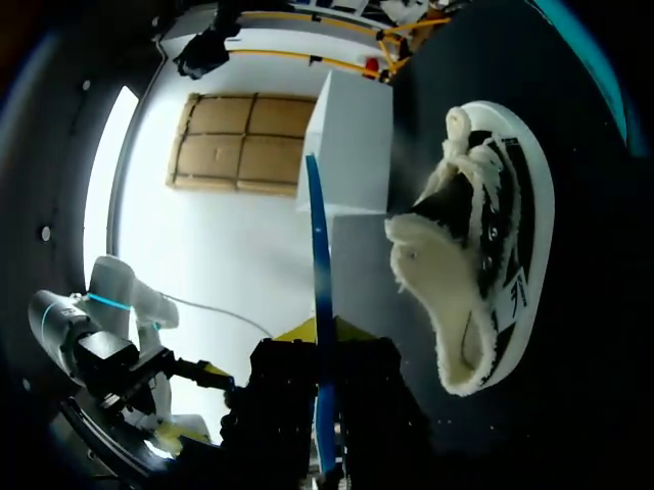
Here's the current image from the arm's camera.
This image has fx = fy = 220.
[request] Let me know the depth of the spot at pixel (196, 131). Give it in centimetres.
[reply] 125.3 cm
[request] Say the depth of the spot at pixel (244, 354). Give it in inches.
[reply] 61.9 in
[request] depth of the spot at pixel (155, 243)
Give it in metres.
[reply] 1.362 m
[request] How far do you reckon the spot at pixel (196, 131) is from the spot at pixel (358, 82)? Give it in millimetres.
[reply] 1462 mm
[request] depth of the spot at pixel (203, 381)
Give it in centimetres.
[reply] 16.5 cm
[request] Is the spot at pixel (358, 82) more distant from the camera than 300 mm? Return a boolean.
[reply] true
